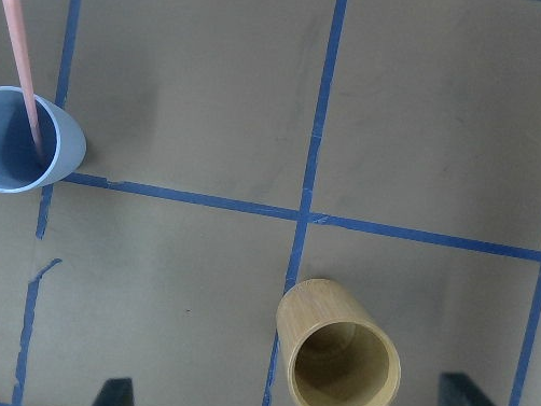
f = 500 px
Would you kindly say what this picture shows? The picture shows a light blue cup with a pink stick in it and a tan, wood-like cylindrical container on a grey surface marked with tape.
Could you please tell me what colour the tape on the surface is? Blue
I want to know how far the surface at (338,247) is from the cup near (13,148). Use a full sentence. From the surface at (338,247) to the cup near (13,148) it is 31.1 cm.
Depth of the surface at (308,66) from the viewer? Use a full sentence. The surface at (308,66) sits 46.6 cm from the camera.
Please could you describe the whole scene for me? A flat grey surface is divided into sections by lines of blue tape. A light blue cup with a pink stick inside is at the left edge, and a tan, wood-like open cylinder is near the bottom, to the right of centre. Dark, blurry tips, probably those of a gripper, are visible along the bottom edge.
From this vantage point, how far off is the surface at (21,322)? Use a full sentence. The range from the camera to the surface at (21,322) is 47.5 cm.
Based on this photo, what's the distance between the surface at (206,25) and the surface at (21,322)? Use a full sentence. Between the surface at (206,25) and the surface at (21,322), the distance is 33.5 cm.
